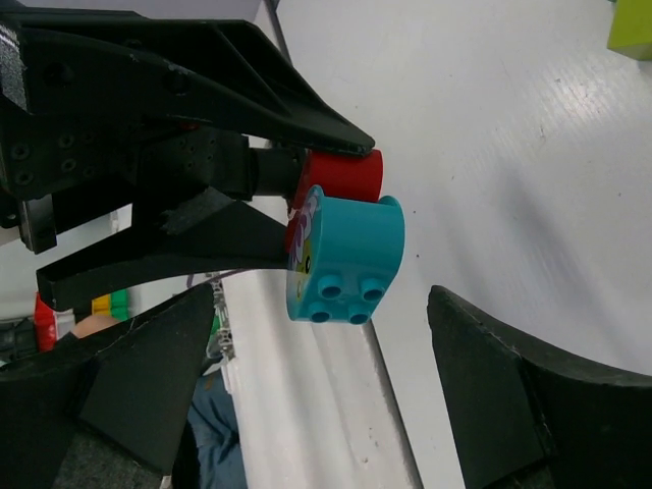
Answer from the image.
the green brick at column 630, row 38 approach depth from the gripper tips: 10.6 centimetres
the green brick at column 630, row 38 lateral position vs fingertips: 13.9 centimetres right
